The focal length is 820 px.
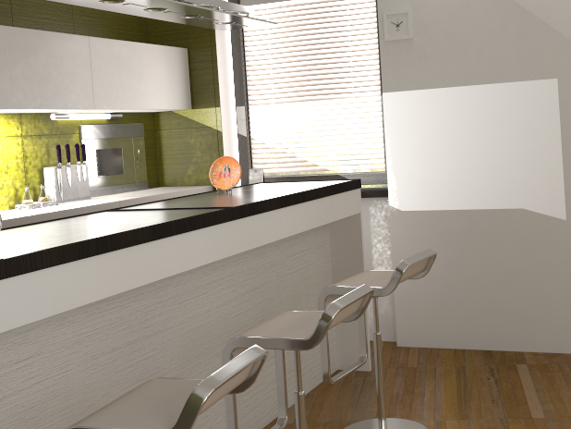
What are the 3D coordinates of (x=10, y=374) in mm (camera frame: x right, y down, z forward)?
(-833, 486, 2611)

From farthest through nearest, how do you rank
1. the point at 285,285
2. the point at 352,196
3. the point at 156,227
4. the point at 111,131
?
the point at 111,131, the point at 352,196, the point at 285,285, the point at 156,227

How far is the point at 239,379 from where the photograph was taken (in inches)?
89.3

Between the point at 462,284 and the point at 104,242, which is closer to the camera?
the point at 104,242

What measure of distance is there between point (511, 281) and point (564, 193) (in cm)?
63

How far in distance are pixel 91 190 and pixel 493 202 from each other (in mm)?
2567

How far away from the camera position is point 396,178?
518 centimetres

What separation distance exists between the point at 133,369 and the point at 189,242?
20.3 inches

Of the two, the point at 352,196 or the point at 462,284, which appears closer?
the point at 352,196

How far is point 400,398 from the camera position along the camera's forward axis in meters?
4.31

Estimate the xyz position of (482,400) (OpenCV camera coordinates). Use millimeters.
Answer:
(1010, 954, 4170)

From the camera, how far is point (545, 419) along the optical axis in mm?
3840

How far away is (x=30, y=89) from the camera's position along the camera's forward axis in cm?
448

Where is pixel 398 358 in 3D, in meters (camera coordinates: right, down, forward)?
(0.70, 0.89, 5.06)

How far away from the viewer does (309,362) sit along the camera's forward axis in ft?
15.0

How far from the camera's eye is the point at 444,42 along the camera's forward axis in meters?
4.94

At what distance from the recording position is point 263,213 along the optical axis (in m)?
3.67

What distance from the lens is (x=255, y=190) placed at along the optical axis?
4.37m

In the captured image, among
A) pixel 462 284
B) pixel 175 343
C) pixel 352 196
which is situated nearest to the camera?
pixel 175 343

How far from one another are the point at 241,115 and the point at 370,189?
117cm

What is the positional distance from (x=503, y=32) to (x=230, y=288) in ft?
7.62

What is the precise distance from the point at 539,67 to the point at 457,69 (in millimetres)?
493

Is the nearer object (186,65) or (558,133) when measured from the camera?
(558,133)
